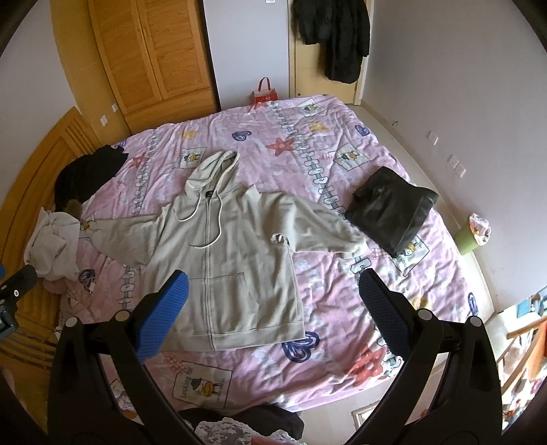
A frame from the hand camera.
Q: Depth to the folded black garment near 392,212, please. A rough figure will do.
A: 78cm
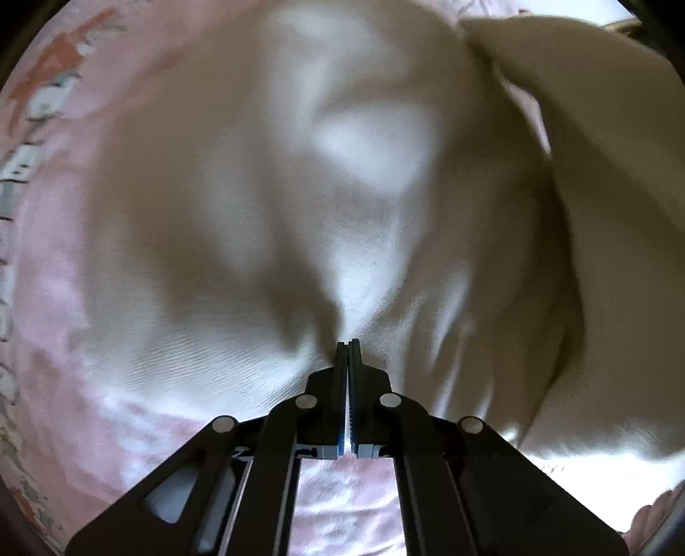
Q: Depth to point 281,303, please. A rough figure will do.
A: 13cm
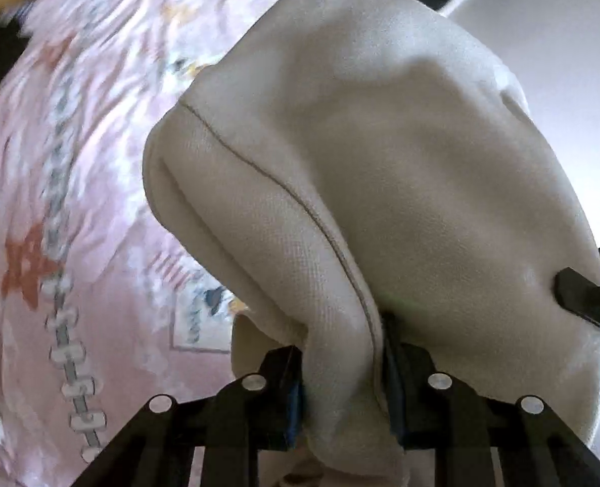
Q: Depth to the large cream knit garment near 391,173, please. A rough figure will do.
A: 11cm
